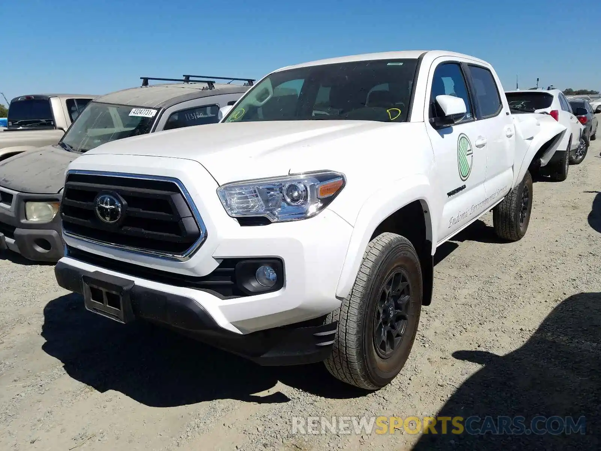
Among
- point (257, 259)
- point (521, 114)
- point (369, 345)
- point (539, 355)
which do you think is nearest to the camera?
point (257, 259)

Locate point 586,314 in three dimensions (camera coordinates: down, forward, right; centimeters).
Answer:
(65, 352, 211)

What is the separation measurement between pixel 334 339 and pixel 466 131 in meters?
2.12

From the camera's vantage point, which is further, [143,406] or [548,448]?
[143,406]

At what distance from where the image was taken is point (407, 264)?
8.89ft

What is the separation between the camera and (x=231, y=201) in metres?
2.08

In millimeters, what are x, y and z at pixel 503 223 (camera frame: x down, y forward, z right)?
(-18, 5117, 2174)

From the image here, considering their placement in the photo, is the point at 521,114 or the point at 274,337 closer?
the point at 274,337

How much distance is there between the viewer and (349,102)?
11.2ft

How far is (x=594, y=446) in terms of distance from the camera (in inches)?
87.7

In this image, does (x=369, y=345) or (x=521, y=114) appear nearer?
(x=369, y=345)

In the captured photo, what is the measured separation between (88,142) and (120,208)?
3746mm

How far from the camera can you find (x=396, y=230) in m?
3.00

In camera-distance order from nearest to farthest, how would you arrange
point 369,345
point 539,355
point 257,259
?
point 257,259, point 369,345, point 539,355

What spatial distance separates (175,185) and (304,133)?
33.9 inches

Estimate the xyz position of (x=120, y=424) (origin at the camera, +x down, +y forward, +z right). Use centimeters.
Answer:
(104, 250, -94)

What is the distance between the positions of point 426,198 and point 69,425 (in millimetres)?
2337

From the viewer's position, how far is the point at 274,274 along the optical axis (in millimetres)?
2094

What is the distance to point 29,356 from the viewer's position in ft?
10.5

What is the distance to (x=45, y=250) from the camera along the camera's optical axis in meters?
4.72

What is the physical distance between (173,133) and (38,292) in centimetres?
231

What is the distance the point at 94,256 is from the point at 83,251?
0.11m

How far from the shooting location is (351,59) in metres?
3.75
